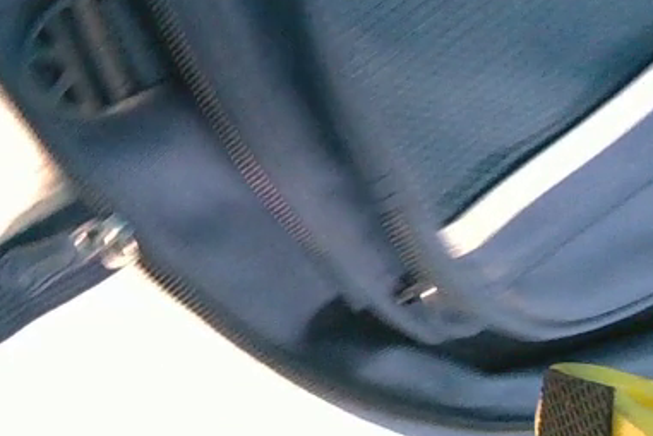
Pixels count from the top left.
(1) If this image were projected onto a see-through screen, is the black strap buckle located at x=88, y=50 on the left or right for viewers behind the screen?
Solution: Right
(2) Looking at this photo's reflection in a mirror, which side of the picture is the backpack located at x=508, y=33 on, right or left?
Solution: Left
